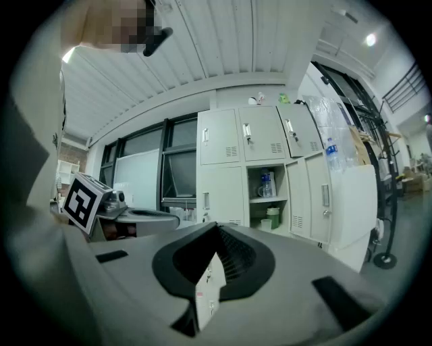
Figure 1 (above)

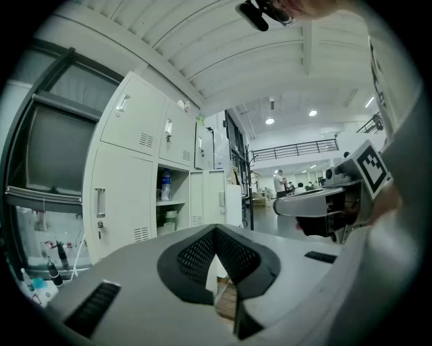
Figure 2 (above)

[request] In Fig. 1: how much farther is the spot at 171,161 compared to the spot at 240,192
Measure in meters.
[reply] 1.04 meters
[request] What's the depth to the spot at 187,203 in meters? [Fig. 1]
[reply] 1.45 meters
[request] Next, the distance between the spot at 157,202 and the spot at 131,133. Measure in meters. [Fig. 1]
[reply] 1.96 meters
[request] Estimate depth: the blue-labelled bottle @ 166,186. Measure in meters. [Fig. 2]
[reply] 0.66 meters
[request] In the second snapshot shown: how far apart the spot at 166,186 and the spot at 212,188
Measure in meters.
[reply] 0.32 meters
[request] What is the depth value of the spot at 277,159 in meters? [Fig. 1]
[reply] 0.57 meters
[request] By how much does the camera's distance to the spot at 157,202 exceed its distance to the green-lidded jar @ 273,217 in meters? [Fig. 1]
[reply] 0.85 meters
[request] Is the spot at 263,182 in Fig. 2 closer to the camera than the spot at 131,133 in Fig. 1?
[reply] no
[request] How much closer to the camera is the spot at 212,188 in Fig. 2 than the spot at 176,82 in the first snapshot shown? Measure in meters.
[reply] 0.62 meters
